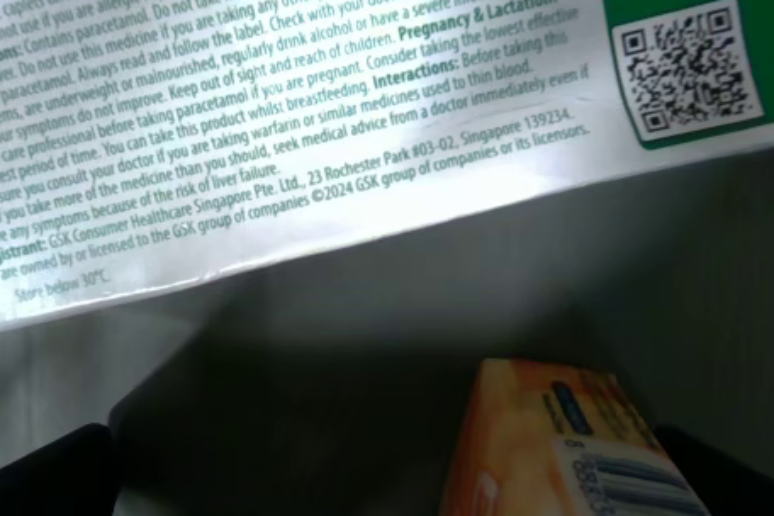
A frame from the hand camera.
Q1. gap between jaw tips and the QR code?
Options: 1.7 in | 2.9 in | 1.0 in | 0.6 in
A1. 2.9 in

